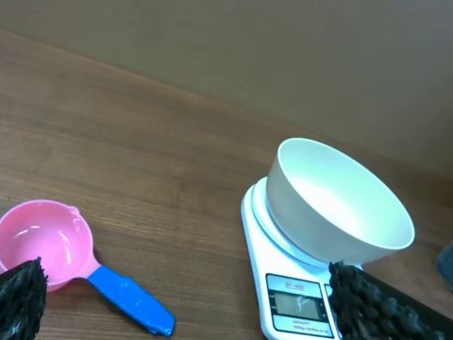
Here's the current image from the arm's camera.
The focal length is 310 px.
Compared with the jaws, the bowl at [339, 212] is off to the right.
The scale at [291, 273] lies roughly 26.2 centimeters from the fingertips.
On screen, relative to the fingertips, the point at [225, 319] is lower.
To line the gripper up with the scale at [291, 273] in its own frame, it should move 10.3 centimeters right and 16.8 centimeters down.
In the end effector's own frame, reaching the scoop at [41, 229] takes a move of 13.3 centimeters left, 9.1 centimeters down and 14.5 centimeters forward.
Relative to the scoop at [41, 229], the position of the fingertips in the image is lower.
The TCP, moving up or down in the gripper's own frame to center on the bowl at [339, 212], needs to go 15.3 centimeters down.
